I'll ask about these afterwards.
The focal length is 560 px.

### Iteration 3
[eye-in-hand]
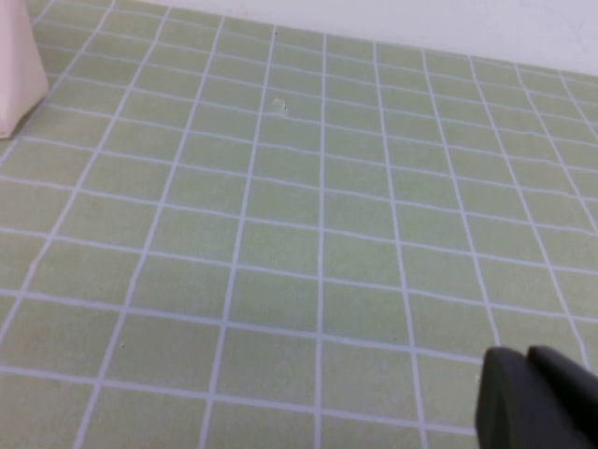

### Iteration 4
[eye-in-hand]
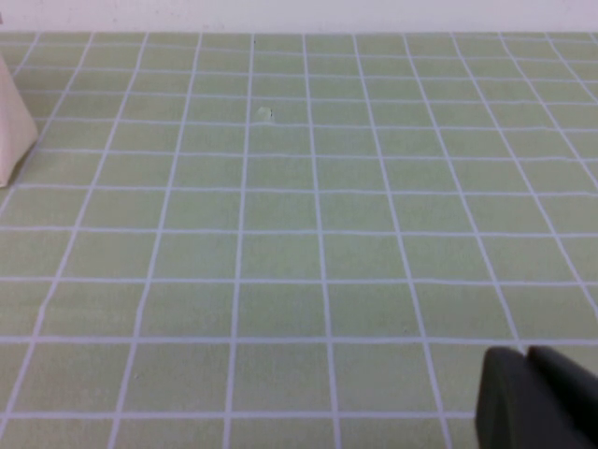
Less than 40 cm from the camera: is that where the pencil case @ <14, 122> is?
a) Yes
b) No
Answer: a
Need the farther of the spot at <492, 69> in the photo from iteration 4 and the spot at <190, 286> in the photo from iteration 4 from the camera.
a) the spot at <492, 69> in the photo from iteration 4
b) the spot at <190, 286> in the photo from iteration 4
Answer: a
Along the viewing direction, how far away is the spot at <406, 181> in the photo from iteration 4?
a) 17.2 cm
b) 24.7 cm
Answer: b
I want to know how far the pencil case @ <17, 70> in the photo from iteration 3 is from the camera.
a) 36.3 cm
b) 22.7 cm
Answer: b
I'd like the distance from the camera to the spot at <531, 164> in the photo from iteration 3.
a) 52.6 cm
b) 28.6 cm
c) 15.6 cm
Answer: b
